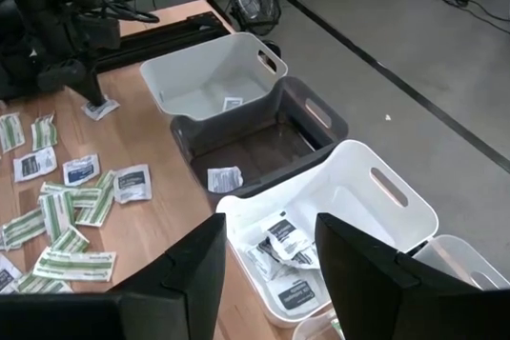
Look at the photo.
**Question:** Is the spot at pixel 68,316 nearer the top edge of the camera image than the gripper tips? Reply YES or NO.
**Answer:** NO

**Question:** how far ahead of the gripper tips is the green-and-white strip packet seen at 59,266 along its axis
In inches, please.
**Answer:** 7.7 in

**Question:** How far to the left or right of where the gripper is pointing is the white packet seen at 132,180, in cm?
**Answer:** 16.8 cm left

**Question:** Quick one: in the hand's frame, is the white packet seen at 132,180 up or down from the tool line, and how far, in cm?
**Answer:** 10.5 cm down

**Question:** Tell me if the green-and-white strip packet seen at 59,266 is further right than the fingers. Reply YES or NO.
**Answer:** NO

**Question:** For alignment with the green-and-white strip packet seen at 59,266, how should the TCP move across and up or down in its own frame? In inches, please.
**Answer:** 8.9 in left, 6.7 in down

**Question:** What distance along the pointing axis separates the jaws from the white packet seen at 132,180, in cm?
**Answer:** 29.7 cm

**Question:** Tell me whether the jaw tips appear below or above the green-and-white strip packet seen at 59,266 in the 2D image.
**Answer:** above

